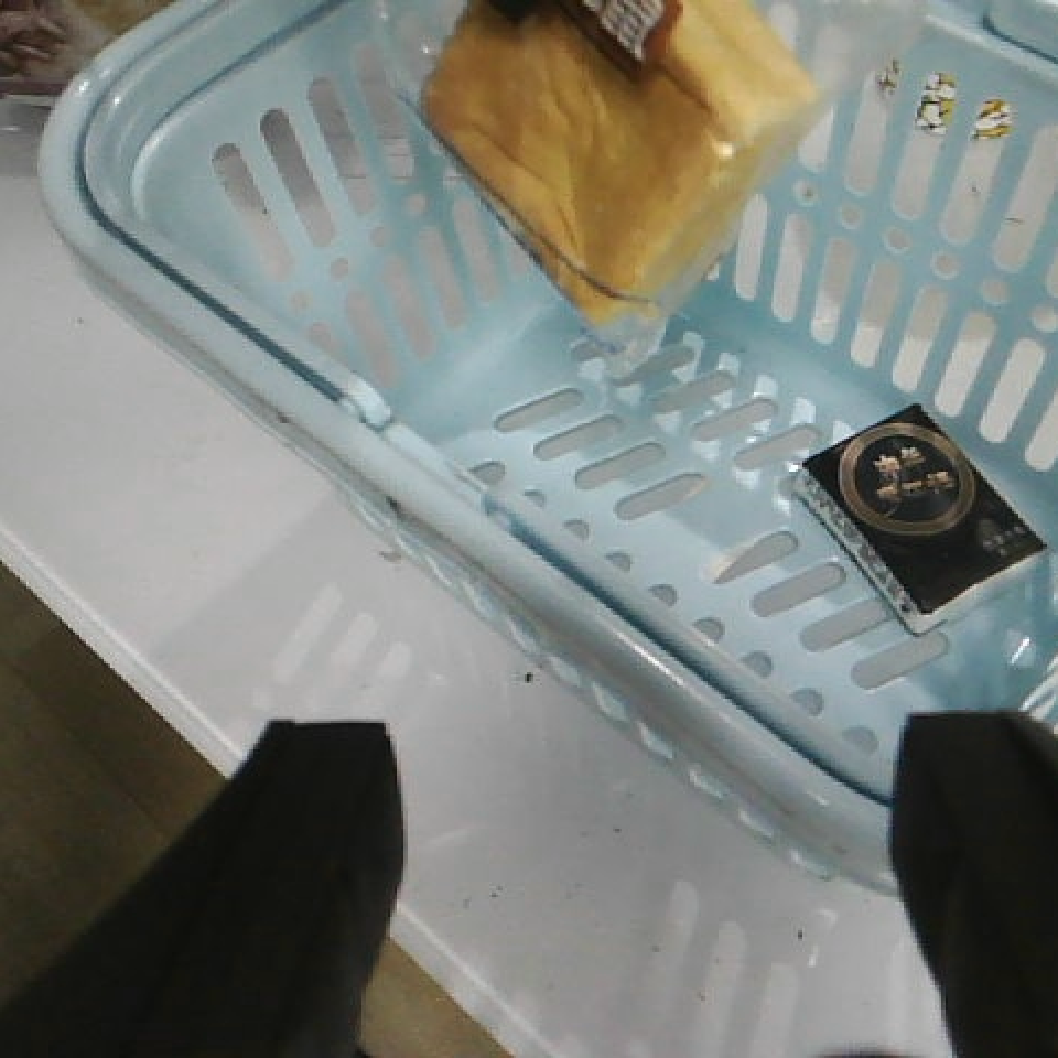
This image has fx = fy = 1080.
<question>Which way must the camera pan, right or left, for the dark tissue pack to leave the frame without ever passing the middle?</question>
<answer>left</answer>
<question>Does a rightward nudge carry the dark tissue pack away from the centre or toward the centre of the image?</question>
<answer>away from the centre</answer>
